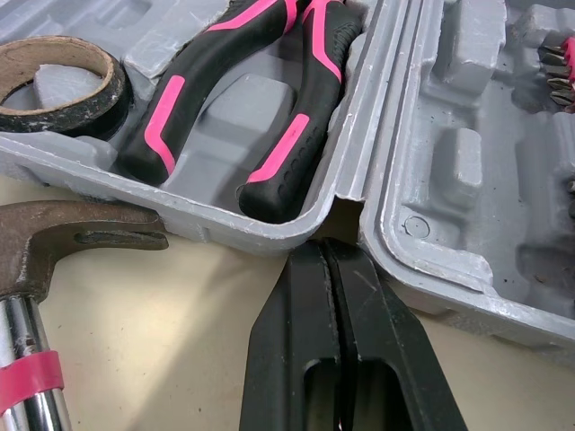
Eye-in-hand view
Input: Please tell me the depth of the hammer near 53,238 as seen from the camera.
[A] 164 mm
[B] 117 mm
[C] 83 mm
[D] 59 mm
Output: [C]
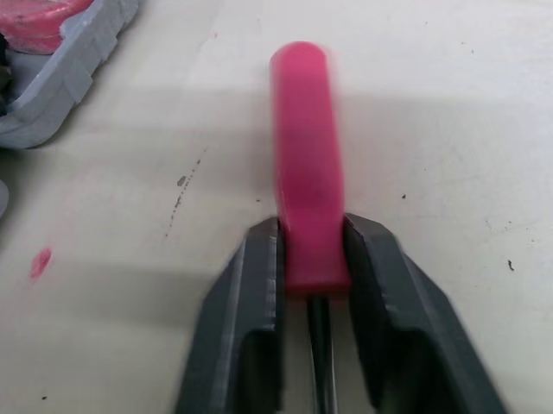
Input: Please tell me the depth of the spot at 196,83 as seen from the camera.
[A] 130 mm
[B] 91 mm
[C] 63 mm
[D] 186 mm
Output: [A]
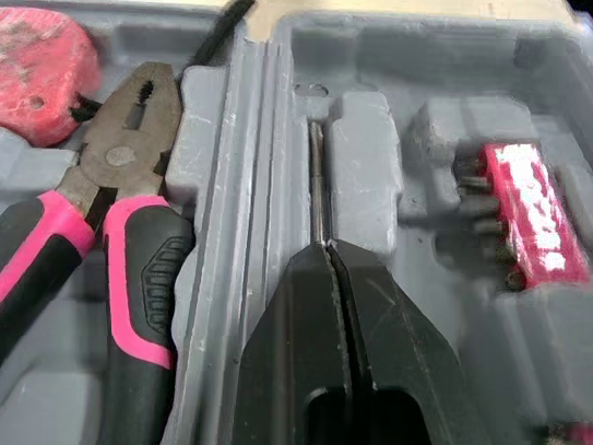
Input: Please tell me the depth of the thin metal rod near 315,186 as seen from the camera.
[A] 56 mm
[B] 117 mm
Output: [B]
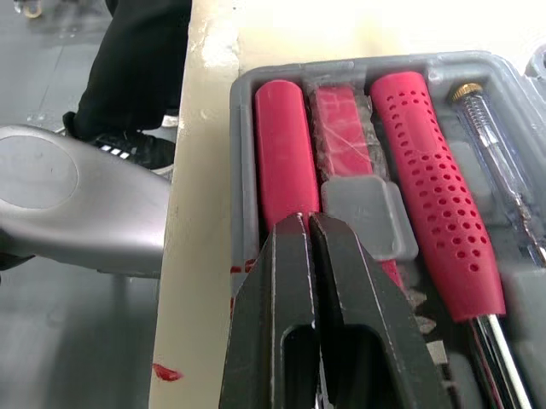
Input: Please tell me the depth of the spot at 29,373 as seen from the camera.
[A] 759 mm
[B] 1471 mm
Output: [A]
